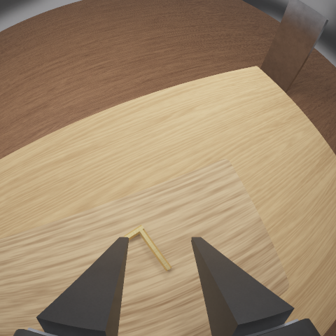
> Range to the hex key near <150, 245>?
approx. 258 mm
> Give me the range from the camera to the point at <305, 32>.
approx. 1190 mm
> I want to know how far the point at <68, 240> is from the camera.
approx. 253 mm
> Could you estimate how far the point at <160, 115> is from the camera?
approx. 371 mm
> dist the point at <305, 32> to the hex key near <150, 245>?
approx. 2028 mm
> What's the depth of the point at <146, 54> in this frame?
approx. 1832 mm
